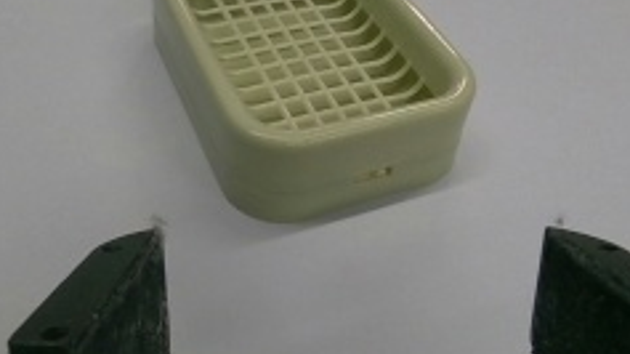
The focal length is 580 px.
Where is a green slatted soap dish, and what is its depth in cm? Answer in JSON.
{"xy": [325, 86], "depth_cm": 20.9}
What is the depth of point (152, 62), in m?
0.229
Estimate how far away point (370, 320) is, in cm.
16.6
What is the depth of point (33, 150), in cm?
19.6
